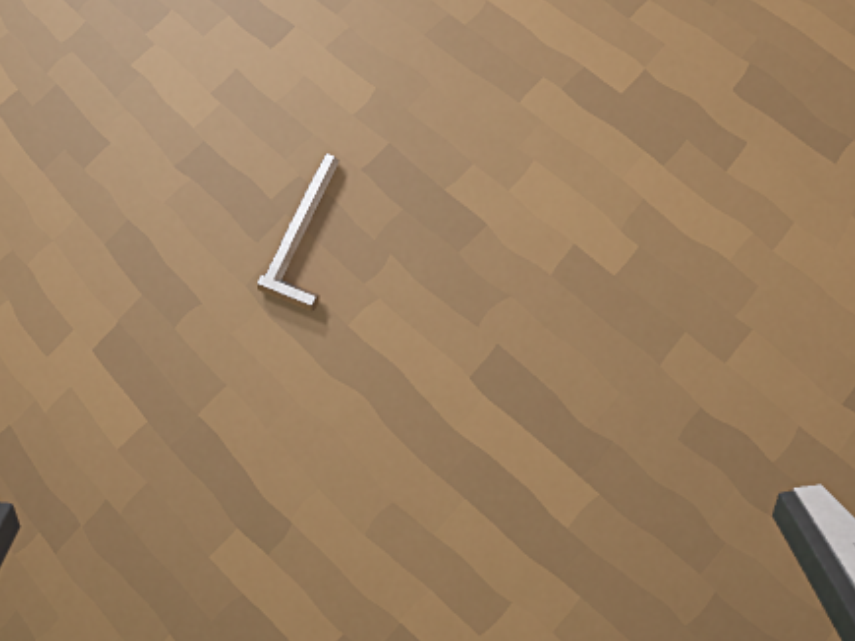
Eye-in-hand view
my fingertips and pixel (618, 231), less than 5 centimetres apart? Yes or no? Answer: no
Does the hex key appear on the right-hand side relative to the gripper? Yes or no? Answer: no
State the gripper-frame displacement from the fingertips to pixel (425, 146). Measure in centimetres. Answer: 0.9 centimetres right, 0.5 centimetres up and 13.9 centimetres forward
Give the along-axis distance from the fingertip plane to the hex key. Measure in centimetres. Answer: approx. 12.1 centimetres
